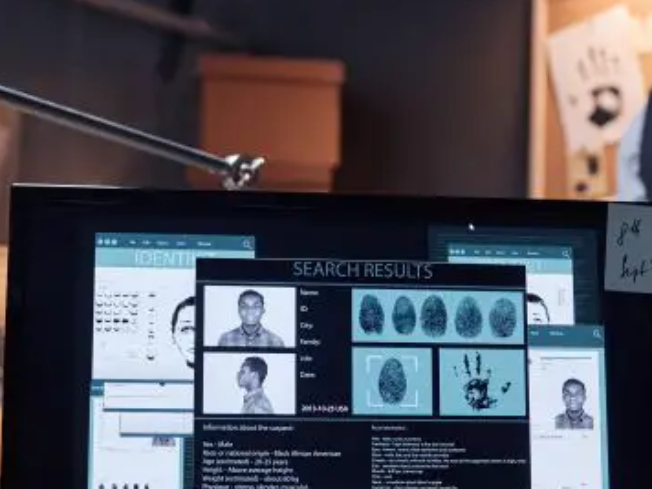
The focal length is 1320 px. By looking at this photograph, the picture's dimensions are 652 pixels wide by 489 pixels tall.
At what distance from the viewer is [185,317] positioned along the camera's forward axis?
110cm

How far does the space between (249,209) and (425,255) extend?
155 mm

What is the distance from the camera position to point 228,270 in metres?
1.12

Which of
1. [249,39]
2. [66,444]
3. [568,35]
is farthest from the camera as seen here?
[249,39]

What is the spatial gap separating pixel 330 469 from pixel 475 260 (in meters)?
0.22

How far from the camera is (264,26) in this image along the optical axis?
3.82 m

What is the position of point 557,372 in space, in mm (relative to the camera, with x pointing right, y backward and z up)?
(198, -1125, -110)

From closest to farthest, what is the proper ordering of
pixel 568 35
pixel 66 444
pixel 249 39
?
pixel 66 444 < pixel 568 35 < pixel 249 39

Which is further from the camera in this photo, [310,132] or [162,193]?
[310,132]

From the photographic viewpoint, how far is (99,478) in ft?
3.50

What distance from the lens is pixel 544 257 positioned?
3.76 feet

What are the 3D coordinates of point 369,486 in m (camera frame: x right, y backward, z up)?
(0.04, -1.09, -0.20)

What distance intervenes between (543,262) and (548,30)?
2.18m

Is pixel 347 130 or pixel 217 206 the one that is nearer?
pixel 217 206

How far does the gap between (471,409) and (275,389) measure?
166 millimetres

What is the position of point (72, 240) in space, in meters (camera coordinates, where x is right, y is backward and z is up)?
(-0.21, -1.11, 0.00)

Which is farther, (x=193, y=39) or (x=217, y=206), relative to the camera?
(x=193, y=39)

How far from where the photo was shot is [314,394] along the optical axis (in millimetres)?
1096

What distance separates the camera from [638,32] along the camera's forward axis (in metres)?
3.05

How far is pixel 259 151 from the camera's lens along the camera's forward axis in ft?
10.5

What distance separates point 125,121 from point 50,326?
2.50 metres

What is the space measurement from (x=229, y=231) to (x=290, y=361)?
122 millimetres

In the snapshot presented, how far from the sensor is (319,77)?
3245mm
